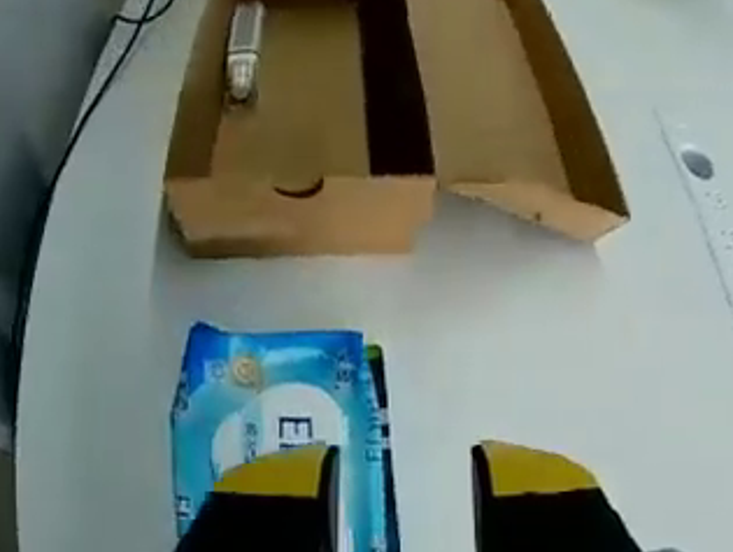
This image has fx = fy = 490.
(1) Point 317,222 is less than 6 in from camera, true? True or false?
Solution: false
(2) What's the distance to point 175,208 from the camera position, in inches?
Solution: approximately 10.5 in
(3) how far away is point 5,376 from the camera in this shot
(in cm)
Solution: approximately 28.0 cm
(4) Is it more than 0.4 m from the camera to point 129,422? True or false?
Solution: false
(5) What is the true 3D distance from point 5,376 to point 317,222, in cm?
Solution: approximately 25.7 cm
